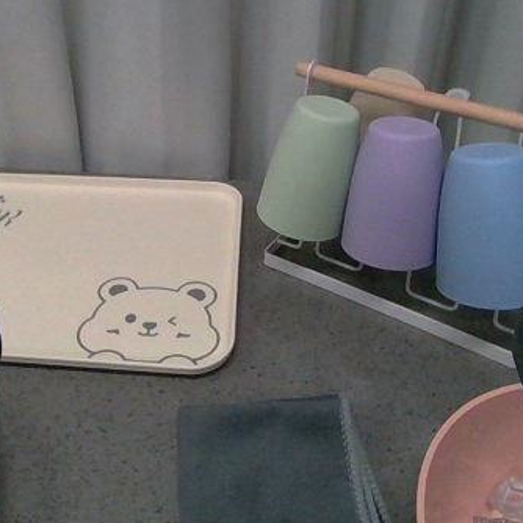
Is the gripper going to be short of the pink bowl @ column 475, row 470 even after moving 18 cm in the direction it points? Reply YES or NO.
NO
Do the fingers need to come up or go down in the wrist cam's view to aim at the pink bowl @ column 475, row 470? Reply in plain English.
That's a move down.
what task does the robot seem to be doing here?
It looks like some kind of tabletop tidying or kitchenware handling, though no object is clearly being grasped.
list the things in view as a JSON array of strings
["cream tray with a bear drawing", "green cup", "purple cup", "blue cup", "cup rack with wooden bar", "folded dark cloth", "pink bowl", "grey curtain"]
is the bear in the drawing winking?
Yes, one of the bear's eyes is drawn as a wink.
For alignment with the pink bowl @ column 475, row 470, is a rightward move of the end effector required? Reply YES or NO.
YES
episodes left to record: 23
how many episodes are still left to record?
There are 23 episodes left to record.
